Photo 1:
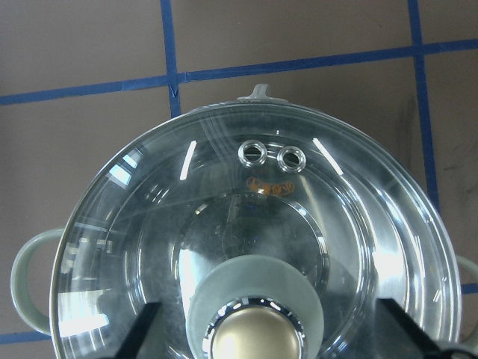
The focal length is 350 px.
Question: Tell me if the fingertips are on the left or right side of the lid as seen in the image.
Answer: left

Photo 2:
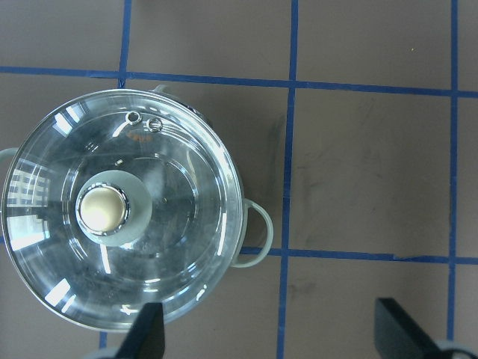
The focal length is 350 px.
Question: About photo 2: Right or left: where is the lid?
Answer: left

